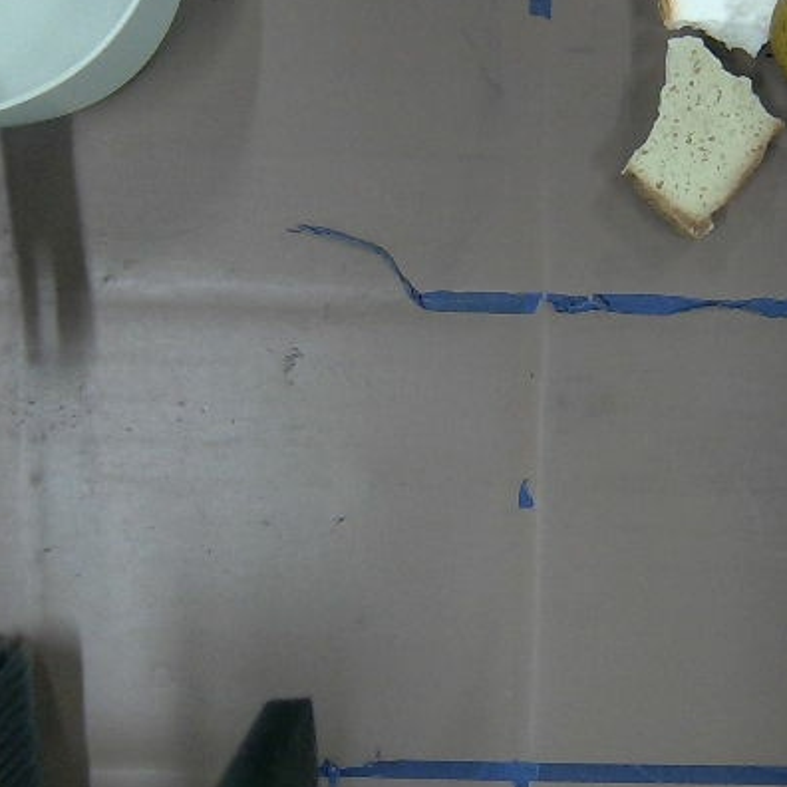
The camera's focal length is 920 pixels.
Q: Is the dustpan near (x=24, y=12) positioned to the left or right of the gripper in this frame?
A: left
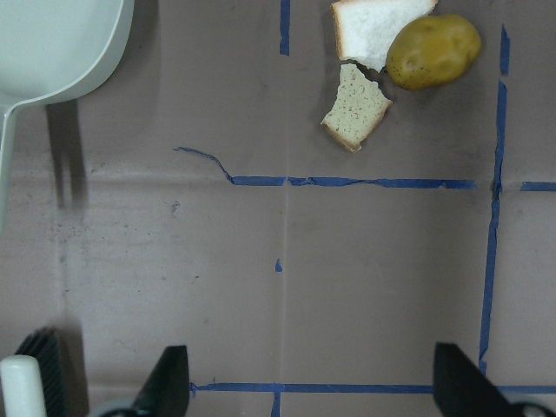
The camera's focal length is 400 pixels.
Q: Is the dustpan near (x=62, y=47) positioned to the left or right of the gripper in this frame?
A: left
